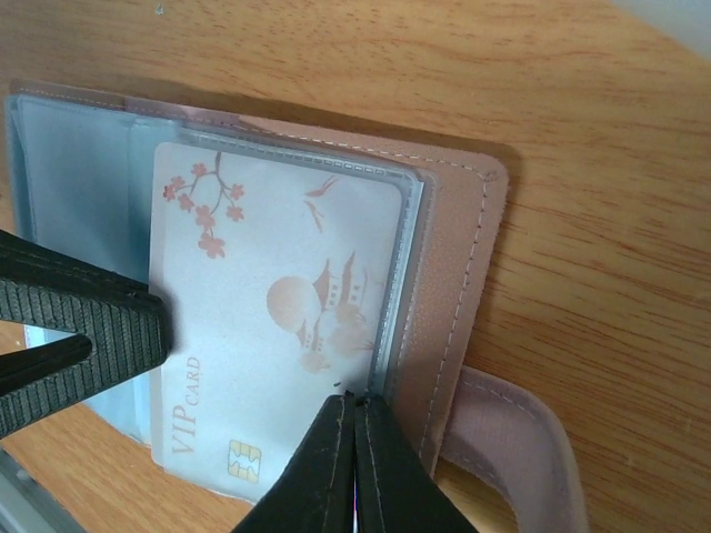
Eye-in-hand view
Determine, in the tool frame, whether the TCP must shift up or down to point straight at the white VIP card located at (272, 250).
Up.
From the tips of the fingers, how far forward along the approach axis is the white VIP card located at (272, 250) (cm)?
Approx. 1.2 cm.
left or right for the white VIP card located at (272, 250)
Left.
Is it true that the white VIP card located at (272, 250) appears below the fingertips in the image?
No.
